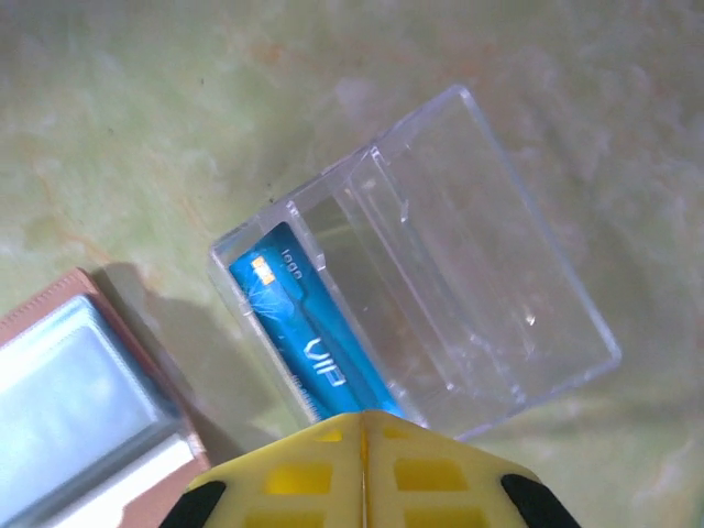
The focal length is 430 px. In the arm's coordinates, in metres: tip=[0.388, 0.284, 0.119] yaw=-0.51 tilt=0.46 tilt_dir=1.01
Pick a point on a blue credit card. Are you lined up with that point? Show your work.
Blue credit card: pixel (303, 319)
Where the gripper would land: (358, 370)
Error right in the picture ≈ -0.021 m
Error up in the picture ≈ 0.018 m
Picture right, in the arm's axes = (cos(yaw), sin(yaw)) = (cos(-0.51), sin(-0.51)) = (0.873, -0.488)
Picture up, in the arm's axes = (-sin(yaw), cos(yaw)) = (0.488, 0.873)
Move = error right × picture right + error up × picture up = -0.021 × (0.873, -0.488) + 0.018 × (0.488, 0.873) = (-0.010, 0.026) m
Target = tip + move = (0.388, 0.284) + (-0.010, 0.026) = (0.378, 0.310) m
Length of the move = √((-0.010)² + 0.026²) = 0.028 m
Lined up (within 0.02 m)? 0.028 ≥ 0.02, so no
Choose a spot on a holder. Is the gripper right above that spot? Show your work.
Holder: pixel (77, 407)
Where the gripper would land: (358, 370)
Error right in the picture ≈ -0.121 m
Error up in the picture ≈ -0.019 m
Picture right, in the arm's axes = (cos(yaw), sin(yaw)) = (cos(-0.51), sin(-0.51)) = (0.873, -0.488)
Picture up, in the arm's axes = (-sin(yaw), cos(yaw)) = (0.488, 0.873)
Move = error right × picture right + error up × picture up = -0.121 × (0.873, -0.488) + (-0.019) × (0.488, 0.873) = (-0.115, 0.042) m
Target = tip + move = (0.388, 0.284) + (-0.115, 0.042) = (0.273, 0.326) m
Length of the move = √((-0.115)² + 0.042²) = 0.122 m
Lined up (within 0.02 m)? 0.122 ≥ 0.02, so no
